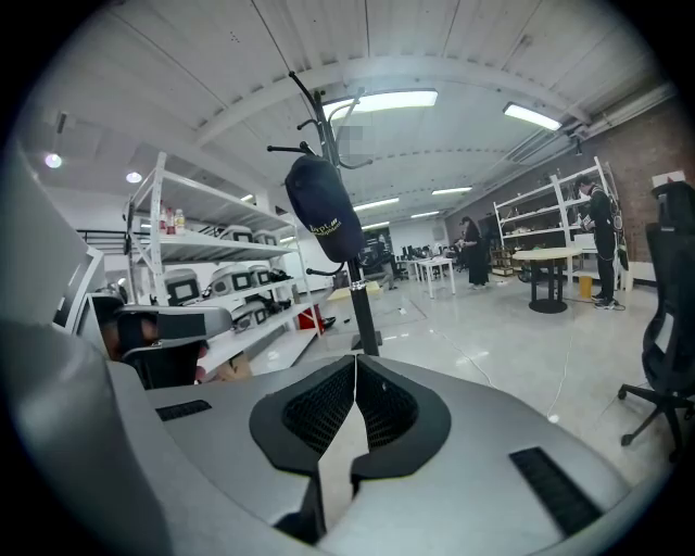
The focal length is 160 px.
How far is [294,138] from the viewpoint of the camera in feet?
5.524

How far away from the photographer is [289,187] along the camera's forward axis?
1.033 feet

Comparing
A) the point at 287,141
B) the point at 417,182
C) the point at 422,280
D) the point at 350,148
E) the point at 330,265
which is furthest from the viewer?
the point at 330,265

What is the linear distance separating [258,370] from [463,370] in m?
1.927

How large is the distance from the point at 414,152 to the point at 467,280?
3.210 meters

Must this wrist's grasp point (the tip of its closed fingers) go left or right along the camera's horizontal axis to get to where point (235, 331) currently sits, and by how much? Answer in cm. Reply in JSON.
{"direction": "left", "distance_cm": 114.0}

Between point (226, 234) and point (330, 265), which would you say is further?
point (330, 265)

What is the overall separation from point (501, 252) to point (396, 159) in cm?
357.4

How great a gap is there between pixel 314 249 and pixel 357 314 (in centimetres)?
529.4

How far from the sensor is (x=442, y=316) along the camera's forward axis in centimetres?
219.3

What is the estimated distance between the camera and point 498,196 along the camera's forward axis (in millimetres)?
3284

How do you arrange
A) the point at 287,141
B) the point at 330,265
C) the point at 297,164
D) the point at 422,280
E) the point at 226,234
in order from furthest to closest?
1. the point at 330,265
2. the point at 422,280
3. the point at 287,141
4. the point at 226,234
5. the point at 297,164

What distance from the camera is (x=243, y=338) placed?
1130mm

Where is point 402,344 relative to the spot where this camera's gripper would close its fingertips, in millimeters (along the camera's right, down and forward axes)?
(545, 723, 1663)

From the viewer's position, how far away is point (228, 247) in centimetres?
107.5

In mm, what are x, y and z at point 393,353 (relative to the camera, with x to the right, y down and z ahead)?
(408, 816, 1640)

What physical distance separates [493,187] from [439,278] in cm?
315.2

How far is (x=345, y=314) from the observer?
3.378 meters

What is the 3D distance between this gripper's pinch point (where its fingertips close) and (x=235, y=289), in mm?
1428

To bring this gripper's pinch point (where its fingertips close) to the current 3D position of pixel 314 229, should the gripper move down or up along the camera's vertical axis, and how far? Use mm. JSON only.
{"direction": "up", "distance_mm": 163}

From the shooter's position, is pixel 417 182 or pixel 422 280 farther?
pixel 422 280

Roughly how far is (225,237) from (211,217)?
0.318 m

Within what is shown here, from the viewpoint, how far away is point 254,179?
2.061m

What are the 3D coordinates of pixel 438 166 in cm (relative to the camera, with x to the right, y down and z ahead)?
(180.4, -242.9, 295.2)

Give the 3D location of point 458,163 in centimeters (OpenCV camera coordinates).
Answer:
(226.2, -250.9, 280.2)

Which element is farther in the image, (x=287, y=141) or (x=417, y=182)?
(x=417, y=182)

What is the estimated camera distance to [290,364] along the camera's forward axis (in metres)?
1.530
